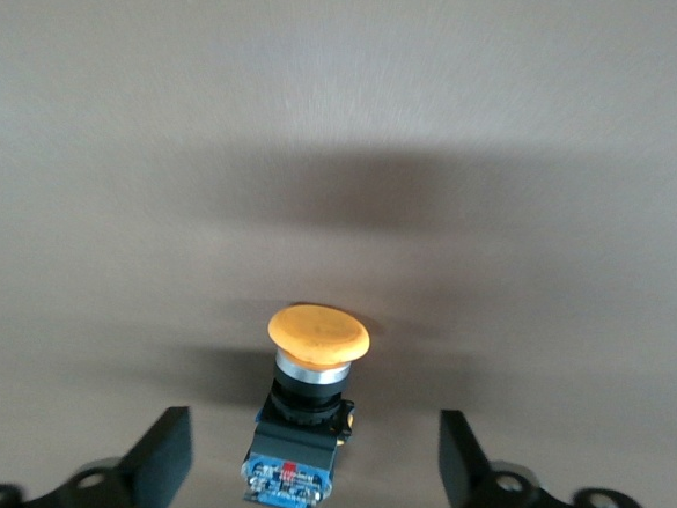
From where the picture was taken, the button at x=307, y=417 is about 6.6 inches away.
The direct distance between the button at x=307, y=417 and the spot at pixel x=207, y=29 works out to 5.9 inches.
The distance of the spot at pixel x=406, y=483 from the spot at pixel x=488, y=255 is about 4.3 inches.
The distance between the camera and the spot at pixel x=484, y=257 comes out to 6.8 inches.
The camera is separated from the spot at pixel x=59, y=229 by 7.5 inches.
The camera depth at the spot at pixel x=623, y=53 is 5.9 inches.
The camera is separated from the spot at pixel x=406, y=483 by 7.8 inches.
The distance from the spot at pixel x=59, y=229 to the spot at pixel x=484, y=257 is 6.9 inches.
